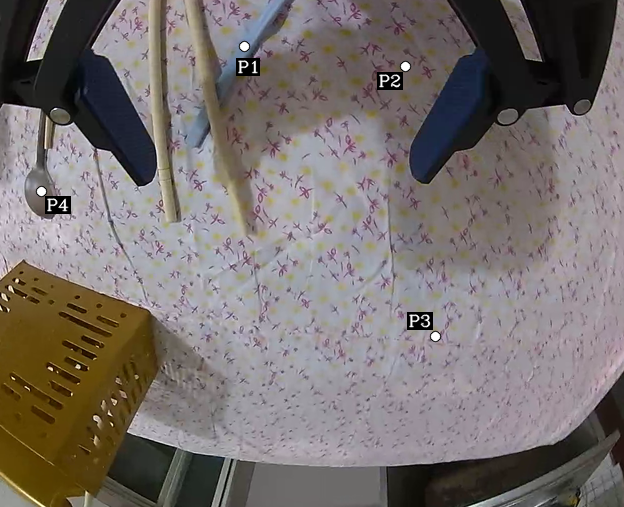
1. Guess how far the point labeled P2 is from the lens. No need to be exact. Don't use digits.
one hundred seventeen millimetres
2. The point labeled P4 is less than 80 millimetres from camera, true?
no
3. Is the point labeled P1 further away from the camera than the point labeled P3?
no
